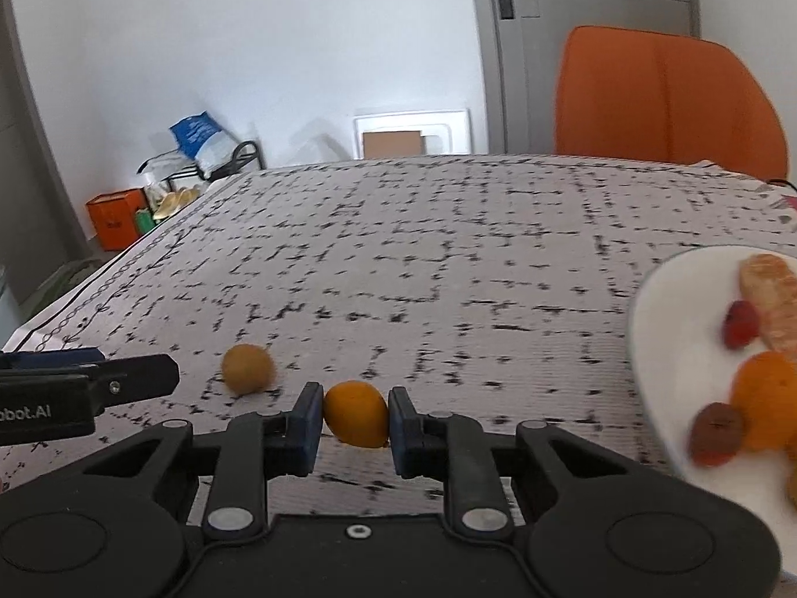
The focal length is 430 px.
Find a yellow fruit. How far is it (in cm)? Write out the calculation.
Location: (248, 370)
Edges: (248, 344), (248, 393)
Size in pixels = 393 - 344 = 49 px
Physical size ~ 2.6 cm
Distance from the camera = focal length * physical size / size in pixels = 430 * 2.6 / 49 = 22.8 cm
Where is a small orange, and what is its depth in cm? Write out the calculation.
Location: (354, 406)
Edges: (356, 381), (356, 446)
Size in pixels = 446 - 381 = 65 px
Physical size ~ 2.0 cm
Distance from the camera = focal length * physical size / size in pixels = 430 * 2.0 / 65 = 13.2 cm
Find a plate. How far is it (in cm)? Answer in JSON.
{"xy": [680, 359], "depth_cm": 16.1}
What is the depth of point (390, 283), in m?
0.27
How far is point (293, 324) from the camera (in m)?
0.26
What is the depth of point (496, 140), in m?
1.55
